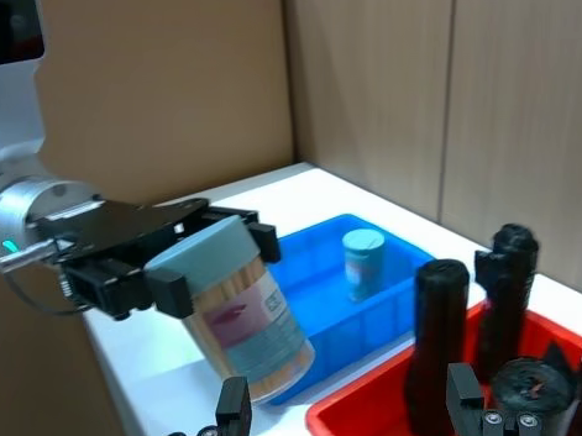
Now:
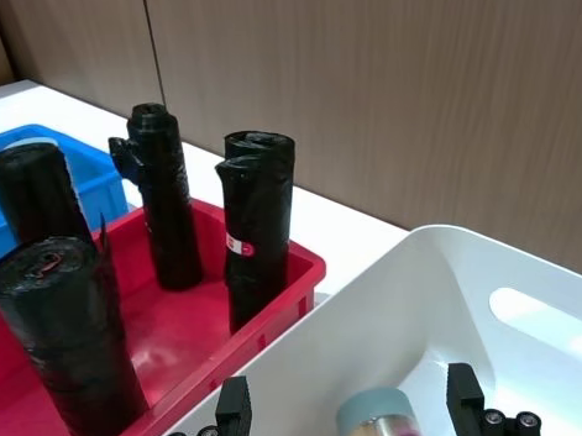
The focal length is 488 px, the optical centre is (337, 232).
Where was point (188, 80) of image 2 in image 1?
[473, 182]
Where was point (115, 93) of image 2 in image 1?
[390, 183]
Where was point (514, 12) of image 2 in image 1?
out of view
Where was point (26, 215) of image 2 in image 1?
[437, 318]
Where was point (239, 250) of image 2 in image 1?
out of view
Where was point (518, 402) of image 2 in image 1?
out of view
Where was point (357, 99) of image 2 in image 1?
out of view
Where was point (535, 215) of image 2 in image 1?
out of view
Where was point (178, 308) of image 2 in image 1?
hidden
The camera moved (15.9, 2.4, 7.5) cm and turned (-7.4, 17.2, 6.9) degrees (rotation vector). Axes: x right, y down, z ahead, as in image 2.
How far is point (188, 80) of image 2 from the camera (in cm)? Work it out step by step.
In image 1: (473, 182)
Lens distortion: small
Corrected for the turn = (473, 182) rotated by (7.4, -17.2, -6.9) degrees = (314, 113)
Shift in x = 314 − 188 = 126 px
Pixels from centre = 314 − 337 = -23 px
Depth = (focal length × move right − pixels from centre × move ahead) ÷ shift = (488 × 15.9 − (-23) × 7.5) ÷ 126 = (7759.2 − (-172.5)) ÷ 126 = 7931.7 ÷ 126 = 62.9 cm
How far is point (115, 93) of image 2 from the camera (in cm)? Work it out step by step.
In image 1: (390, 183)
Lens distortion: small
Corrected for the turn = (390, 183) rotated by (7.4, -17.2, -6.9) degrees = (231, 119)
Shift in x = 231 − 115 = 116 px
Pixels from centre = 231 − 337 = -106 px
Depth = (focal length × move right − pixels from centre × move ahead) ÷ shift = (488 × 15.9 − (-106) × 7.5) ÷ 116 = (7759.2 − (-795)) ÷ 116 = 8554.2 ÷ 116 = 73.7 cm
